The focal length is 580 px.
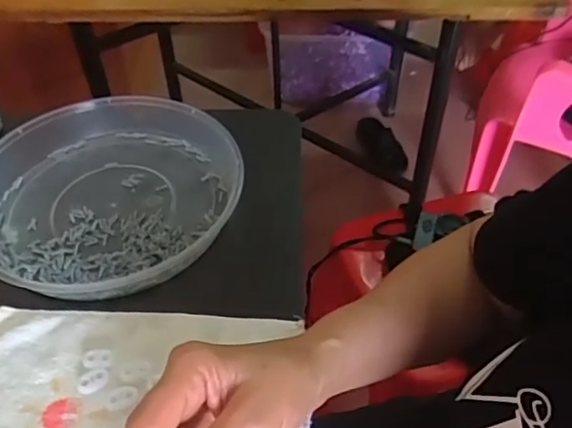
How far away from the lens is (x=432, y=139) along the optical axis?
118.7 cm

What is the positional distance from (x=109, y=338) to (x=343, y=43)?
165.7 centimetres

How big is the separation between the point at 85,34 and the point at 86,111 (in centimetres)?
54.8

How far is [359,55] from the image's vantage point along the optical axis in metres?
1.930

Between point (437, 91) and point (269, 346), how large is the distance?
0.937 meters

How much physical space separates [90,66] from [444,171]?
123.5 centimetres

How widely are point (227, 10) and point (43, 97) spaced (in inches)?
34.60

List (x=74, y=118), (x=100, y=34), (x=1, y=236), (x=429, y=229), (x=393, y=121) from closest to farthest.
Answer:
(x=1, y=236) < (x=74, y=118) < (x=429, y=229) < (x=100, y=34) < (x=393, y=121)

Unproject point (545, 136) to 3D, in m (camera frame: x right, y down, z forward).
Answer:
(0.568, -0.169, 1.266)

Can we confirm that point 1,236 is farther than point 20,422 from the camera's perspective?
Yes

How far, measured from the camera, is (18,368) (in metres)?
0.410

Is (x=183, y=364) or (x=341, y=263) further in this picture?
(x=341, y=263)

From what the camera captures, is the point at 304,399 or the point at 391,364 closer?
the point at 304,399

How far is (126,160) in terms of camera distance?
1.869 ft

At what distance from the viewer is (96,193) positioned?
1.751 ft

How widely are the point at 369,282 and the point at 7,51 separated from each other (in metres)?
1.038

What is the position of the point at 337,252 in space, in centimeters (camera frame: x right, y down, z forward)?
(7.6, 5.8, 85.9)

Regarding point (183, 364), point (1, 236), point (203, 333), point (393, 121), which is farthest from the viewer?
point (393, 121)

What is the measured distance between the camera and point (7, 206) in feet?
1.720

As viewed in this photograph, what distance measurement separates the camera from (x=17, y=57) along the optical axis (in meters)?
1.358

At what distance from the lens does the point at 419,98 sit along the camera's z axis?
1.887 m

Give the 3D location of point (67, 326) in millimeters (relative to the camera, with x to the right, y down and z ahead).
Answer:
(-164, 84, 430)

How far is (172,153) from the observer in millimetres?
576
